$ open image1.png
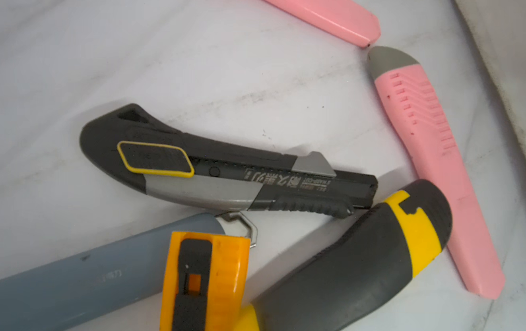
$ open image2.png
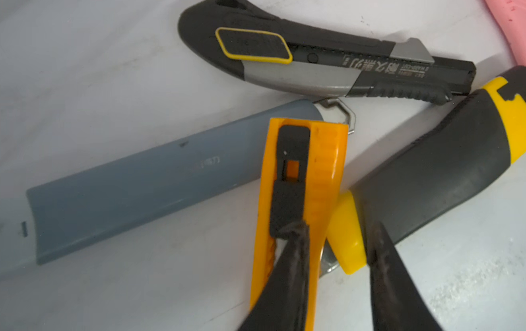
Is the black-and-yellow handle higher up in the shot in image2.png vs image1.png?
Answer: yes
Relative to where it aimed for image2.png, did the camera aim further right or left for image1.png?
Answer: right
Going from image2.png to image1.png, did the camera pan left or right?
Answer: right
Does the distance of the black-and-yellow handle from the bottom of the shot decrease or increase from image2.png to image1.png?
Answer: decrease
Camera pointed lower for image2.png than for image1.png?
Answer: yes
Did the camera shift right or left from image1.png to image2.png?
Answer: left
